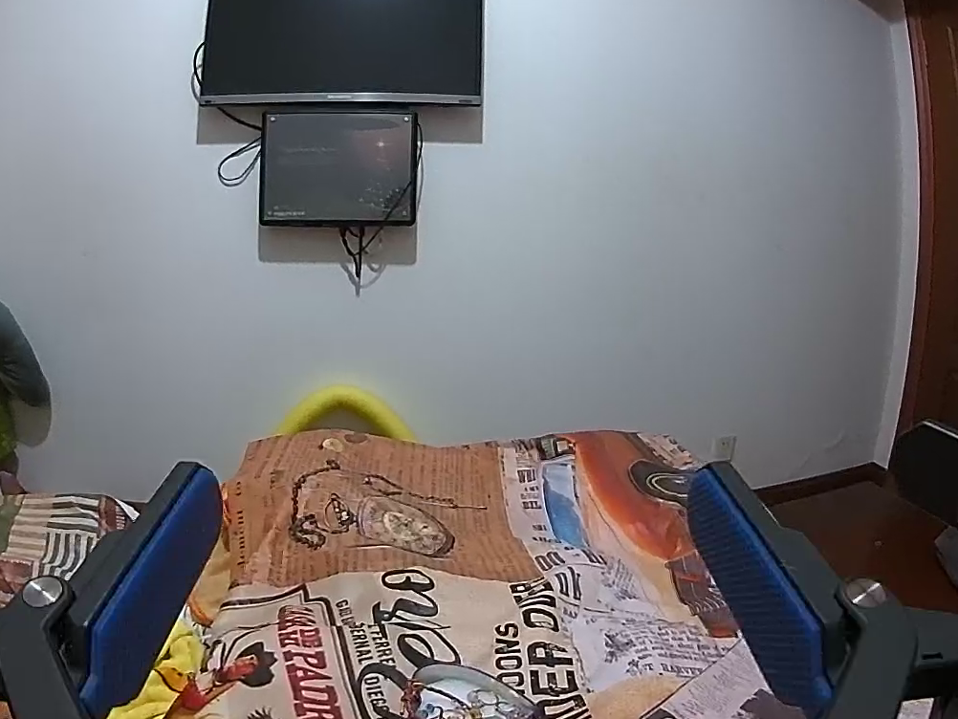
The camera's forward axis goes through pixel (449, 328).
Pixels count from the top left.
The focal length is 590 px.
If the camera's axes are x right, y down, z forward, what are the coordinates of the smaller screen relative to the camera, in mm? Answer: (-282, -337, 1421)
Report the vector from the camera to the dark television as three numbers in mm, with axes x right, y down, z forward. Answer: (-279, -710, 1380)
